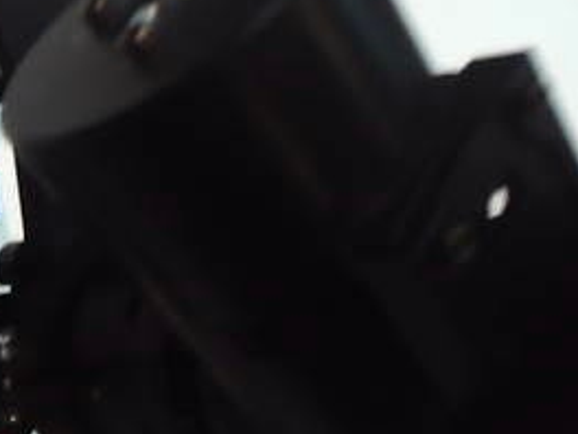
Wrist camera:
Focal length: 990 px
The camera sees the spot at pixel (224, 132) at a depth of 5.1 inches.
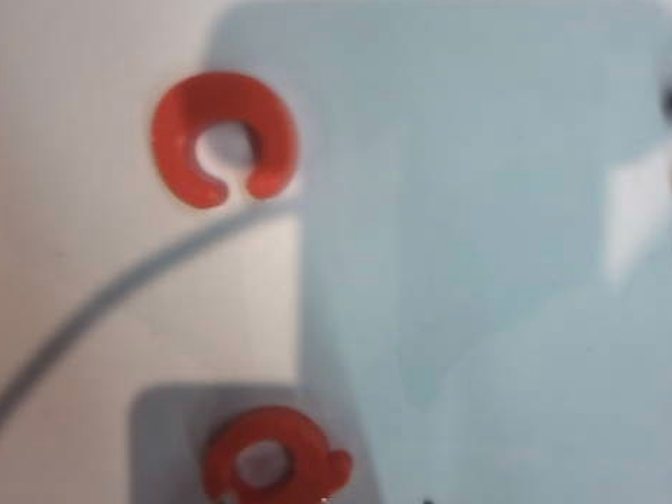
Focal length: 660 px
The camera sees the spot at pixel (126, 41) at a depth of 4.5 inches.
